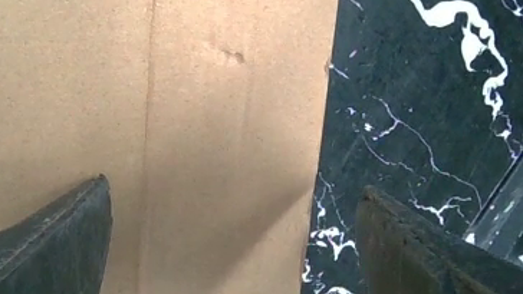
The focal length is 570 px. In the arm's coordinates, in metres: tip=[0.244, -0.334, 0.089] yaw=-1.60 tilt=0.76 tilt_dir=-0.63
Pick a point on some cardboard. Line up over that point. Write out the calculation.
Cardboard: pixel (28, 15)
Spot straight below the gripper: (215, 186)
Offset right in the image ≈ -0.044 m
Offset up in the image ≈ 0.048 m
Image right, in the arm's axes = (cos(yaw), sin(yaw)) = (cos(-1.60), sin(-1.60)) = (-0.029, -1.000)
Image up, in the arm's axes = (-sin(yaw), cos(yaw)) = (1.000, -0.029)
Move = offset right × image right + offset up × image up = -0.044 × (-0.029, -1.000) + 0.048 × (1.000, -0.029) = (0.049, 0.043) m
Target = tip + move = (0.244, -0.334) + (0.049, 0.043) = (0.293, -0.291) m
Distance to move = √(0.049² + 0.043²) = 0.065 m
Lined up to begin with (within 0.02 m)? 0.065 ≥ 0.02, so no
